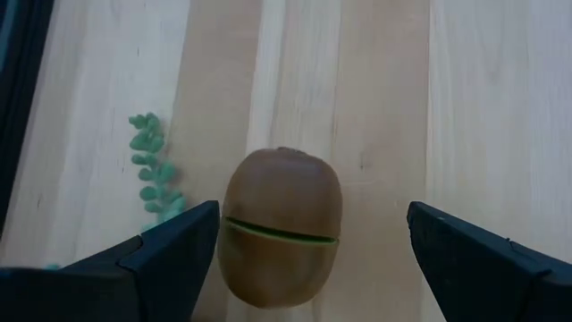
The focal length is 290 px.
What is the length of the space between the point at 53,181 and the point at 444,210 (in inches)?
8.89

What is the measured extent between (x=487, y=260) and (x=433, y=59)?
4.72 inches

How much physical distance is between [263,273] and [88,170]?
137mm

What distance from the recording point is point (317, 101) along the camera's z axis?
6.27 inches

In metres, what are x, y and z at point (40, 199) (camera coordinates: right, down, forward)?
(-0.153, 0.022, 0.177)

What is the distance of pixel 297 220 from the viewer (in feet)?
0.353

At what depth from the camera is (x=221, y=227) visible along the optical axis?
0.384 ft

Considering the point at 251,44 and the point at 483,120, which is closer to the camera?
the point at 483,120

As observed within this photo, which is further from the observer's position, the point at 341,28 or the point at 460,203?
the point at 341,28

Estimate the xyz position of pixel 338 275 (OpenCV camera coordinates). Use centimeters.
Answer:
(2.5, 5.5, 14.3)

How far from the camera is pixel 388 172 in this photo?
0.147 metres

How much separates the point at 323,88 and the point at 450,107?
66mm

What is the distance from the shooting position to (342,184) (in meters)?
0.150

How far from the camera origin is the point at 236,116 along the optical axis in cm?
16.6

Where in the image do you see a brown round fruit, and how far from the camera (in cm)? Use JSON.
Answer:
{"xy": [279, 227], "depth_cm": 10.7}

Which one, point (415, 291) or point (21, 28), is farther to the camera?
point (21, 28)

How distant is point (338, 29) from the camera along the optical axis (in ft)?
0.540

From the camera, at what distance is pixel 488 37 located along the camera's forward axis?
15.1 cm
